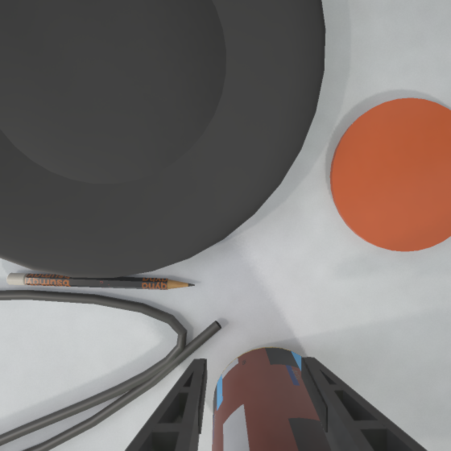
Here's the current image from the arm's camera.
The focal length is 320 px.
left or right from the gripper to the pencil = left
left or right from the gripper to the plate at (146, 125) = left
left or right from the gripper to the coaster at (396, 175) = right
left or right from the gripper to the point at (422, 137) = right
left or right from the gripper to the point at (67, 170) = left
distance, fingertips to the point at (238, 26) = 19 cm
remaining stroke from the fingertips to the pencil = 7 cm
lens-to-plate distance = 20 cm
